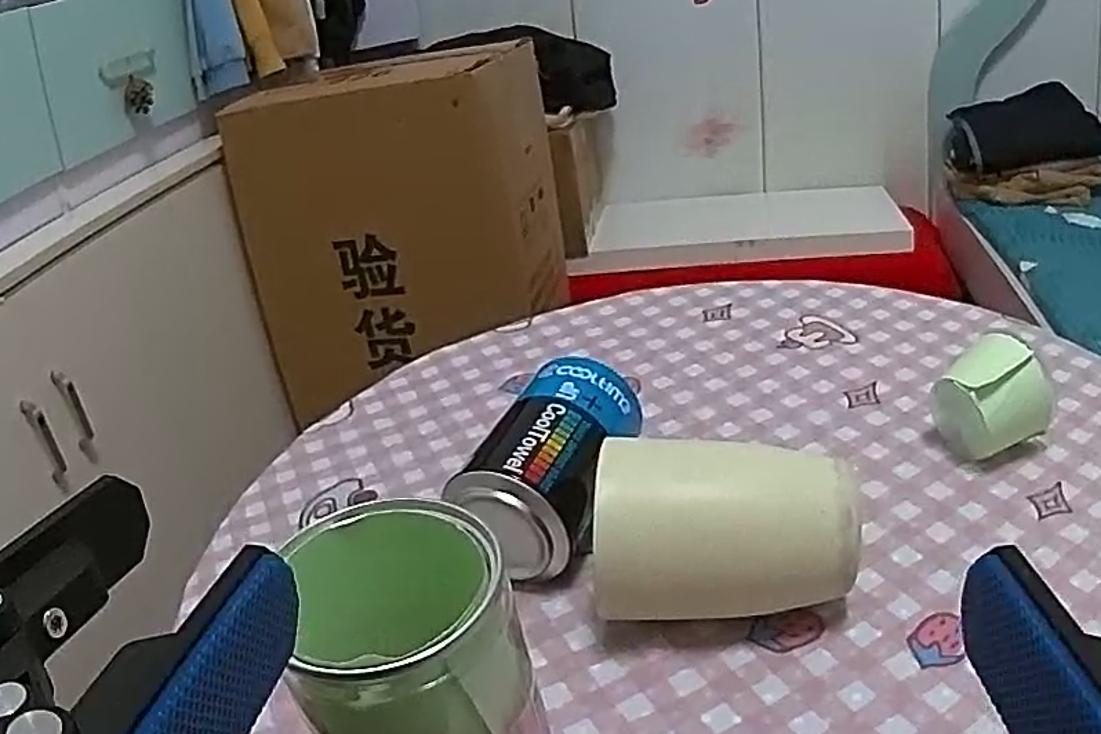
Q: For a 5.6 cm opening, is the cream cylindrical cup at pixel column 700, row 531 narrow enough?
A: No.
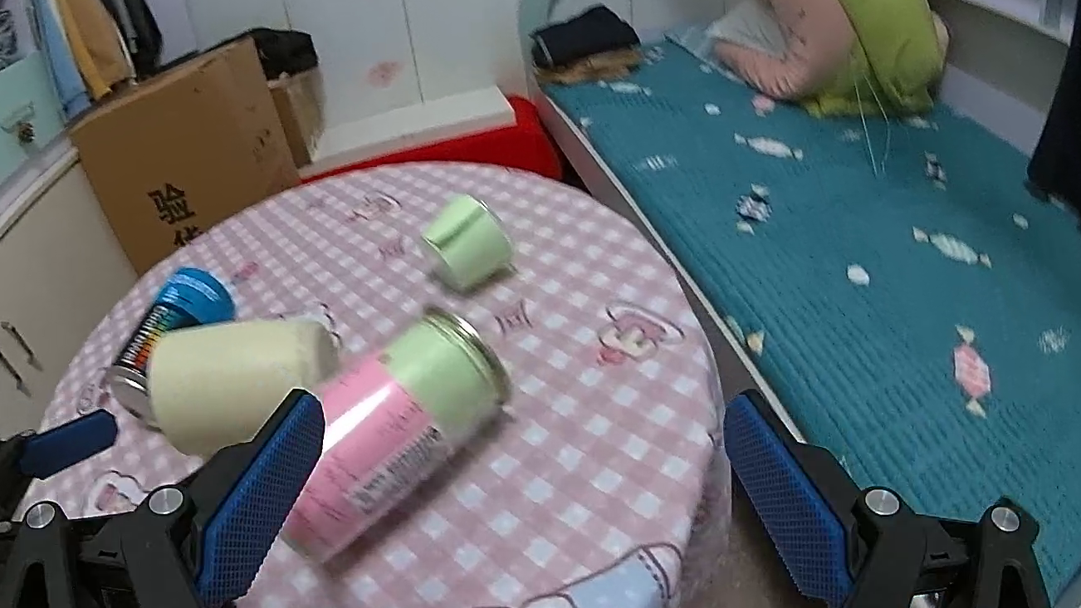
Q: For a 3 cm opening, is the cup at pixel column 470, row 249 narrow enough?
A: No.
